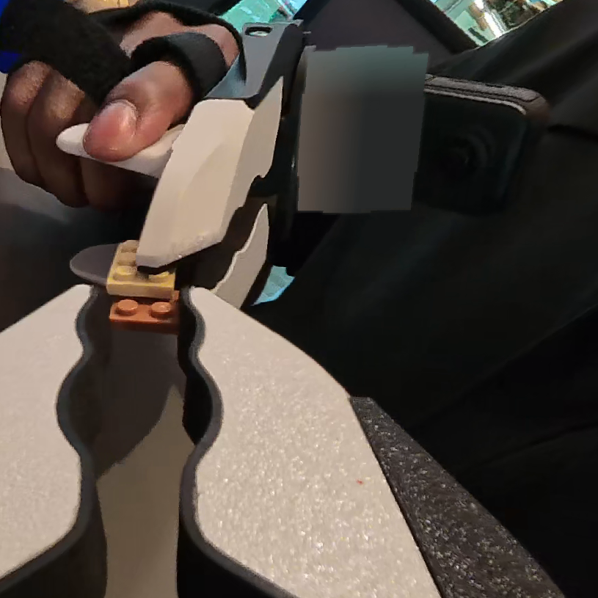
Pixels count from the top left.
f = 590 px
How much is the distance from the spot at pixel 65,580 to the spot at pixel 27,516, in inches?
Answer:
0.4 inches
Quick one: the spot at pixel 27,516 or the tan plate near 139,282, which is farther out from the camera?
Answer:
the tan plate near 139,282
How distant is the tan plate near 139,282 from the spot at pixel 162,446, in inches?
Answer:
5.1 inches
Say the depth of the spot at pixel 245,437. Use inches.
Answer:
3.4 inches
Tell me the distance from the viewpoint to the spot at pixel 65,580. Use inches.
Answer:
2.4 inches
